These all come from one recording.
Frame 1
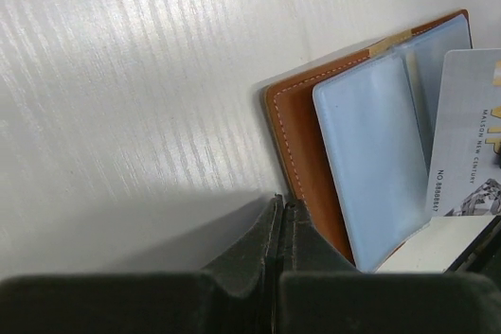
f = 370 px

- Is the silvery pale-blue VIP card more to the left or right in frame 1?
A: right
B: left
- A
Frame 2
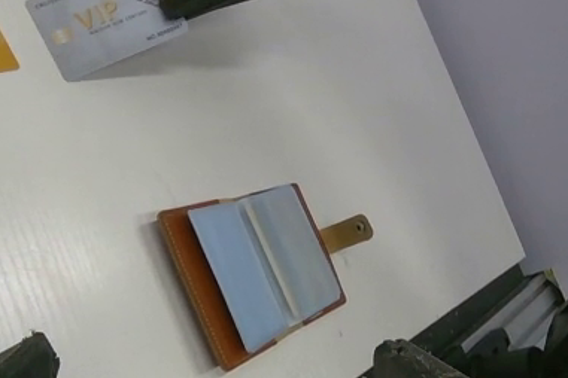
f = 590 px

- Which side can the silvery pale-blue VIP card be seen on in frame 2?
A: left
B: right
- A
